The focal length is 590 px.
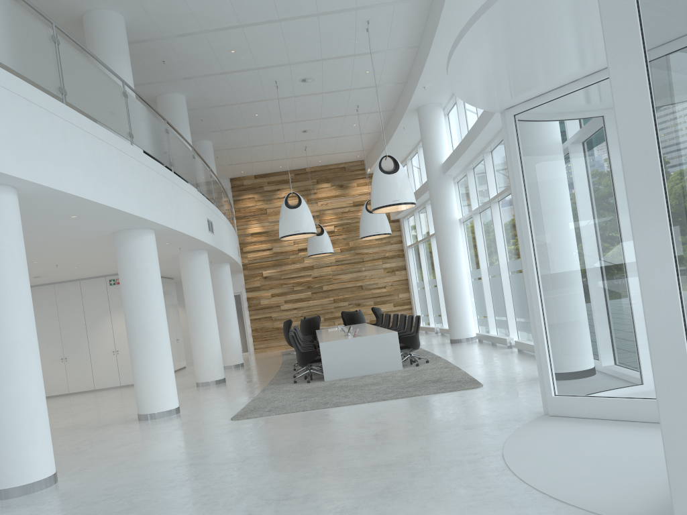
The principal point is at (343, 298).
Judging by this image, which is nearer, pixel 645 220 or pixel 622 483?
pixel 645 220

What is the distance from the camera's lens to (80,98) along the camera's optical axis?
24.5 ft

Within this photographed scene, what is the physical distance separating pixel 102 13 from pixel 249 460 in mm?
7828

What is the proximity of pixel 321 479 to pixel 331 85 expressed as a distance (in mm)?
11633

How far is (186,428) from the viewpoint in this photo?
833 centimetres

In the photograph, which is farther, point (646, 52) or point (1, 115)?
point (1, 115)

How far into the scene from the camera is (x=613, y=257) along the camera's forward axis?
5343mm

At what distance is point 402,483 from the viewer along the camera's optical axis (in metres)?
4.54

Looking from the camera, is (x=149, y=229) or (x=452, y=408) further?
(x=149, y=229)

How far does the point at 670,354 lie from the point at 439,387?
18.9 feet

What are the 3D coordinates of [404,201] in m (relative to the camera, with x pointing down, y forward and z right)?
(-1.81, 11.10, 1.13)

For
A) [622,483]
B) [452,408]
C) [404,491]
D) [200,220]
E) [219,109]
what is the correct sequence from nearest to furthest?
[622,483]
[404,491]
[452,408]
[200,220]
[219,109]

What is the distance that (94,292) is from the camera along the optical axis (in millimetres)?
16204

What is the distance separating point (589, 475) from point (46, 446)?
512cm

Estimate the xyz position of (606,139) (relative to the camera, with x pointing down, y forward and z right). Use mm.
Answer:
(-1417, 5280, 2337)

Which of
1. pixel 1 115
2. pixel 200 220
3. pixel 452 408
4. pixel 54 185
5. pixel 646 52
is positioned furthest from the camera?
pixel 200 220

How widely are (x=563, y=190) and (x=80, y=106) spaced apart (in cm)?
583

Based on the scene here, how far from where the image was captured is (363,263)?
2251cm

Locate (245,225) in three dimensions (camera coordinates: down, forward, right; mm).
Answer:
(-2760, 22467, -3711)

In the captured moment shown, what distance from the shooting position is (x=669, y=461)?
304cm

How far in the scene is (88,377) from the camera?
16.2 m

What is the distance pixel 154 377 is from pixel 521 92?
275 inches

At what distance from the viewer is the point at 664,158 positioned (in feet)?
9.65
